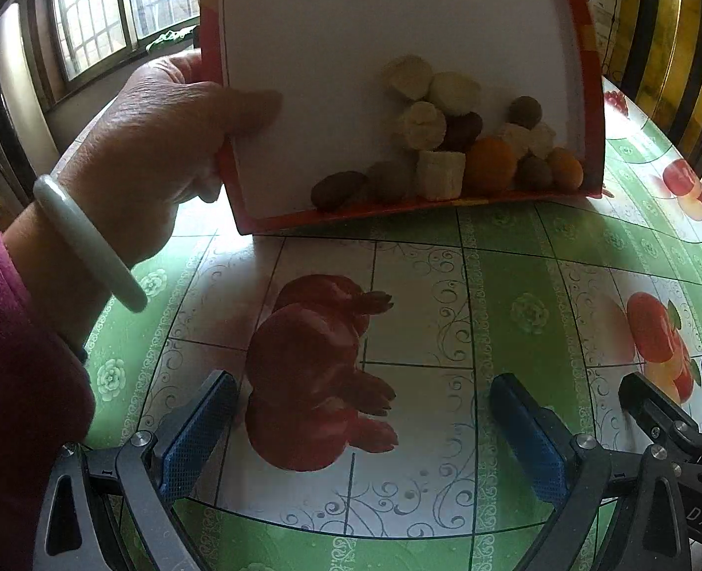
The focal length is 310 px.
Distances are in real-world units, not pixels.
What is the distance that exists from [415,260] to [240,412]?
4.25 inches

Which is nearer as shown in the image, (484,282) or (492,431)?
(492,431)

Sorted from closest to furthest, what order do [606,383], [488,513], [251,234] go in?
[488,513] < [606,383] < [251,234]

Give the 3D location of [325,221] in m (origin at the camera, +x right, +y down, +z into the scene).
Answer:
(-0.013, -0.034, 0.159)

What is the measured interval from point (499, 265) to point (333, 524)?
0.143 meters

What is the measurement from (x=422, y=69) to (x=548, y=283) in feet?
0.437

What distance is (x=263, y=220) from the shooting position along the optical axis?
0.527 ft

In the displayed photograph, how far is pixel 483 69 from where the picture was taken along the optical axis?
13.3cm

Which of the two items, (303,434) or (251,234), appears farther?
(251,234)

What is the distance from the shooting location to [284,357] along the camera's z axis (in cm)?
12.2

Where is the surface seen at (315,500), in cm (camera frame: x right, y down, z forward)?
(-1.3, 7.5, 8.7)

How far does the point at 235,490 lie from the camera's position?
8.9cm

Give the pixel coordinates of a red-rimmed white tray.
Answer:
(347, 45)

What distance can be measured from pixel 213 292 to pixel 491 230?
6.19 inches

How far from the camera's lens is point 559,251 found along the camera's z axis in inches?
6.08

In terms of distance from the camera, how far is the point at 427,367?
0.386 feet

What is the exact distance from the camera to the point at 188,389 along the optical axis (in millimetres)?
113

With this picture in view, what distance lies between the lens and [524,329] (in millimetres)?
125
